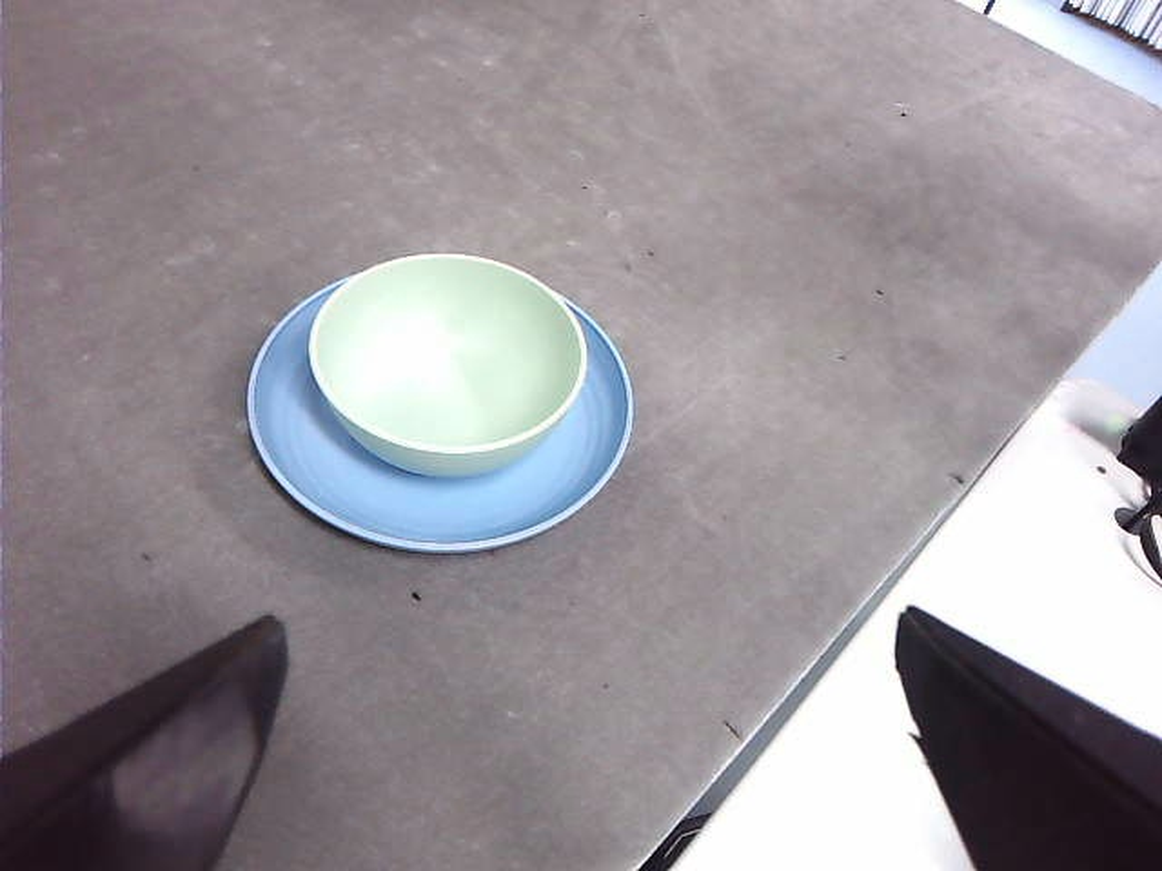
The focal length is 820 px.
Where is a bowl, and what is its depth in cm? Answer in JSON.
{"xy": [445, 354], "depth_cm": 46.7}
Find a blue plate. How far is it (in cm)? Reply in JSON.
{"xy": [389, 507], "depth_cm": 41.2}
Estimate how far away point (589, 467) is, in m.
0.436
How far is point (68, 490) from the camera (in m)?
0.397
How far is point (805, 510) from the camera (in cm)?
45.6
